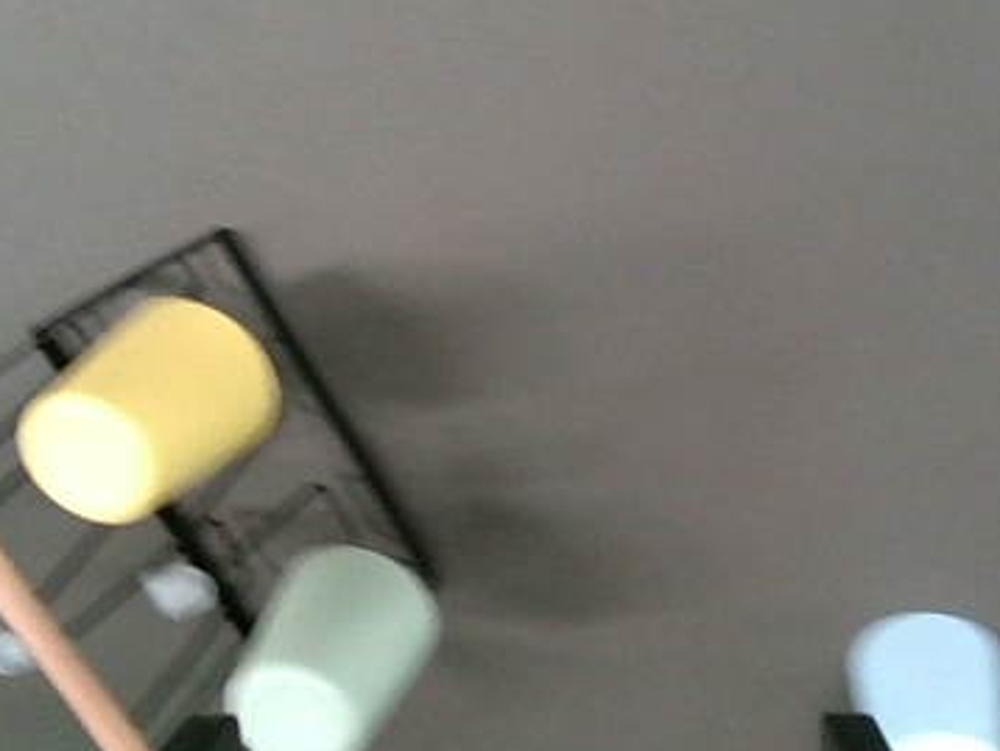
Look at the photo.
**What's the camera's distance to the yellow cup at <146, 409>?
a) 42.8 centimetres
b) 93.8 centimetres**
a)

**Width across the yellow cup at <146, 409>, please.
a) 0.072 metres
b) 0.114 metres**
a)

